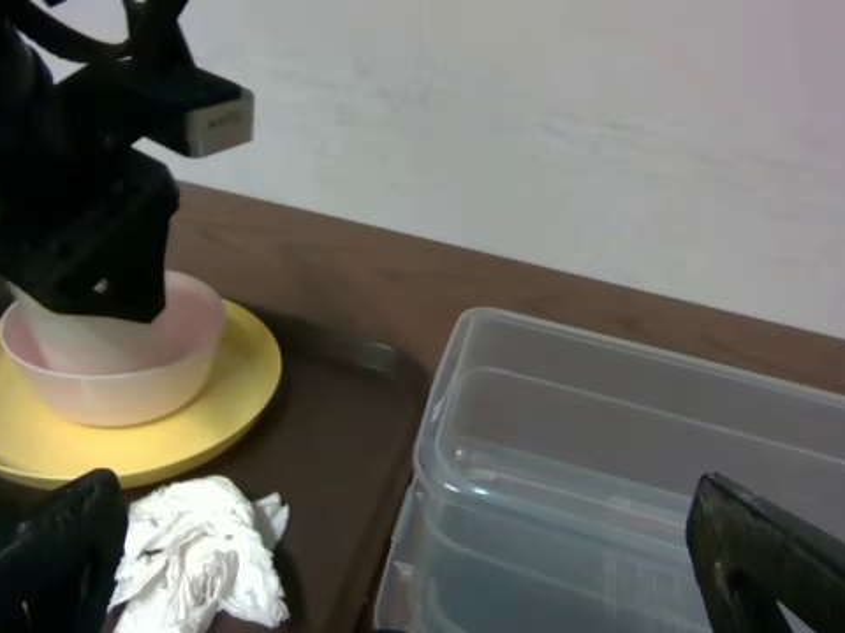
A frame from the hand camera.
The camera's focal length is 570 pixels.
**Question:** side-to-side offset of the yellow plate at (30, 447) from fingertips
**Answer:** Left by 19.2 centimeters

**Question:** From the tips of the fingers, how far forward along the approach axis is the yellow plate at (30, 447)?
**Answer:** 16.5 centimeters

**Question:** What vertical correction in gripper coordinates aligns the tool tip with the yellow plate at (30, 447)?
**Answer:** Down by 11.4 centimeters

